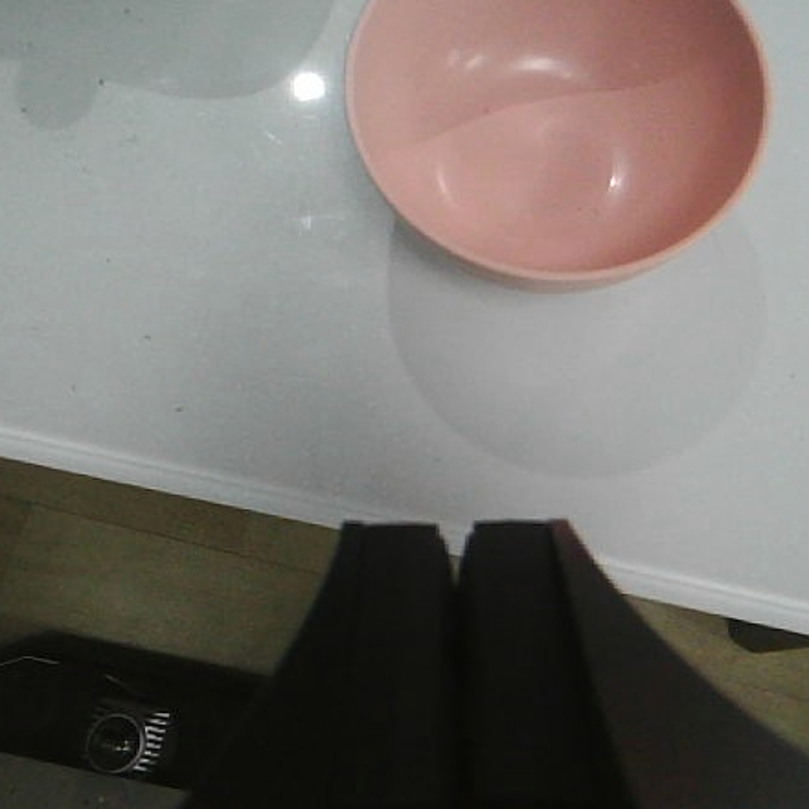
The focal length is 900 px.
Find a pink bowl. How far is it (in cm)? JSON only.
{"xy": [558, 92], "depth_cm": 34.8}
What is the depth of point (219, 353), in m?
0.322
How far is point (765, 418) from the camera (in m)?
0.320
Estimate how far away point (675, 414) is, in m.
0.319
